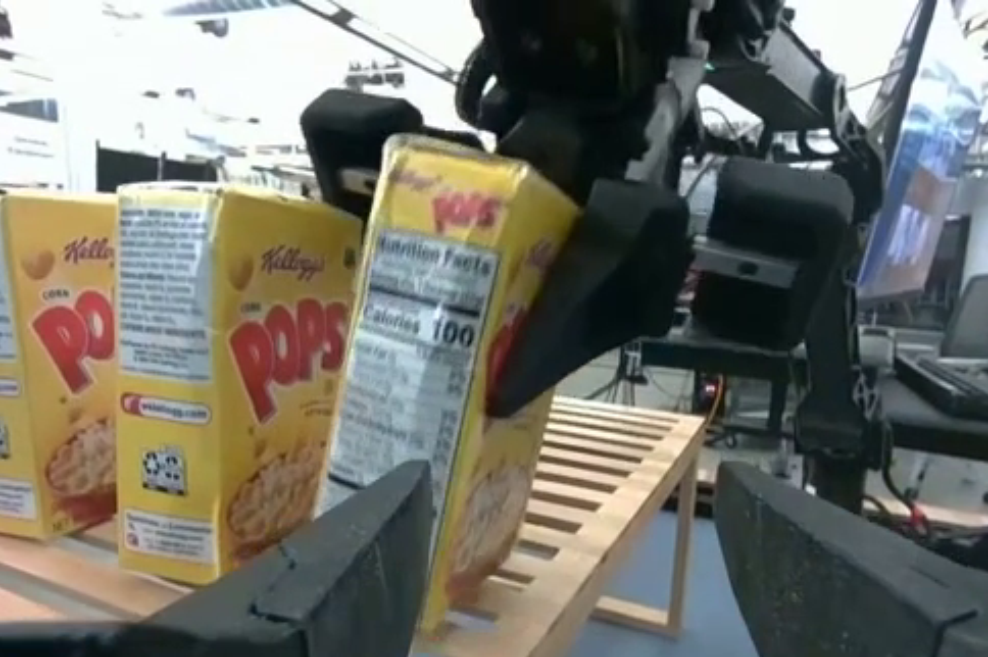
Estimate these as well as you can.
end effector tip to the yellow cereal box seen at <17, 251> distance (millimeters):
210
